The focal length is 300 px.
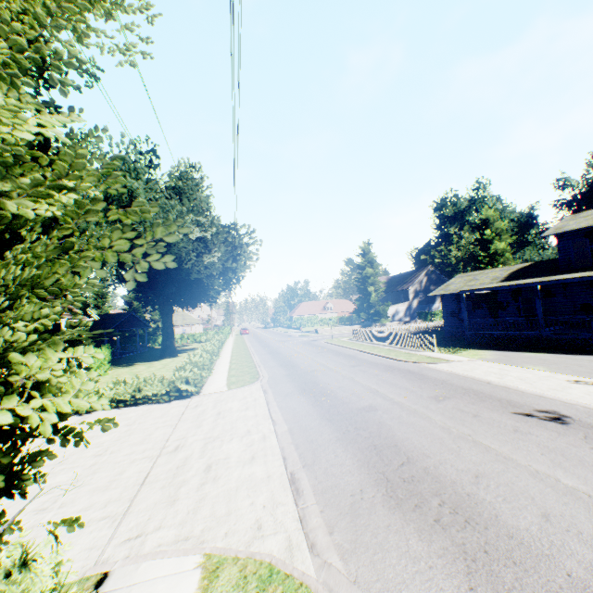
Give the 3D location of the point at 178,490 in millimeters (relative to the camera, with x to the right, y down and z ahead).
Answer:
(-2476, 4069, 6215)

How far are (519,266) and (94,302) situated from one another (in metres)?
61.8

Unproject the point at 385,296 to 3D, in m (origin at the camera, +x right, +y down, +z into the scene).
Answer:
(20.39, 0.11, 67.62)

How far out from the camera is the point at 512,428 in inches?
311

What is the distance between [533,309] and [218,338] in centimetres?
3403

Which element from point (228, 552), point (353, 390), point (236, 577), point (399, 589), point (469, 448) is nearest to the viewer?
point (399, 589)

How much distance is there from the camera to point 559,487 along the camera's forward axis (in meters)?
5.32

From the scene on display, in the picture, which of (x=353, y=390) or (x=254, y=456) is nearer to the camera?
(x=254, y=456)

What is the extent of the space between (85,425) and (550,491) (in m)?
13.9

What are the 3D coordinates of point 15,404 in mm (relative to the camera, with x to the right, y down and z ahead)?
(-1681, 645, 1772)

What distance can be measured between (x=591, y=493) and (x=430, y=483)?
258 cm

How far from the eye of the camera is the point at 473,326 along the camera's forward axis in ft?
93.1

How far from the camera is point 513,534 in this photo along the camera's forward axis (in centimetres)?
436

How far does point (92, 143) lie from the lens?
88.9 ft

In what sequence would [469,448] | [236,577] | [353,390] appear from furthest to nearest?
[353,390]
[469,448]
[236,577]

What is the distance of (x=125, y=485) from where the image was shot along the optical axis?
6656mm

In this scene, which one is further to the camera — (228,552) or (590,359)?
(590,359)

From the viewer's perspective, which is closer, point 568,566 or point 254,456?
point 568,566

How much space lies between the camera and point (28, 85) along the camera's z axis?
162 centimetres

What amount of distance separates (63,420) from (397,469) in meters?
6.42

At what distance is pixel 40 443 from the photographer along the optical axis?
32.0 ft

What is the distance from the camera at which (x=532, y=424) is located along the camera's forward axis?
801cm

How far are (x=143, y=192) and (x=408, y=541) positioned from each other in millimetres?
28858
